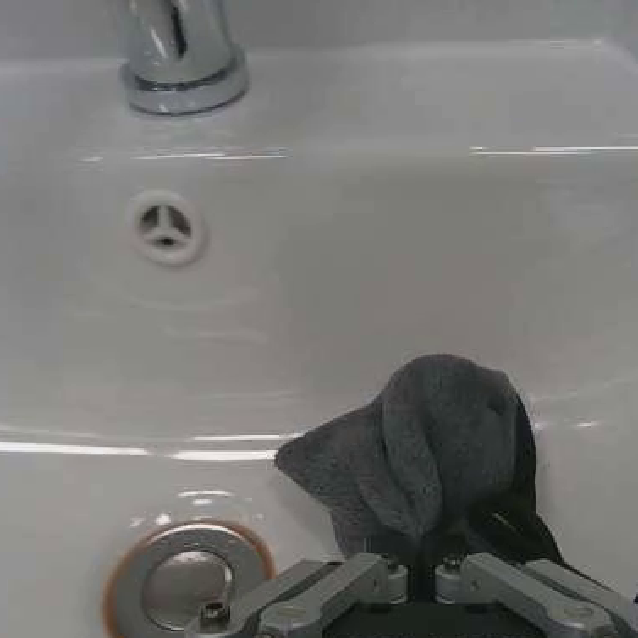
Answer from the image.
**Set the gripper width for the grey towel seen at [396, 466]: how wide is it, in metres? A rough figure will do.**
0.05

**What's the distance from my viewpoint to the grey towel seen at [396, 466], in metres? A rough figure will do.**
0.21

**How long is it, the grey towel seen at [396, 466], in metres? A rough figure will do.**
0.08

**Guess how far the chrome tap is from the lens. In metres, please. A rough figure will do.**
0.25

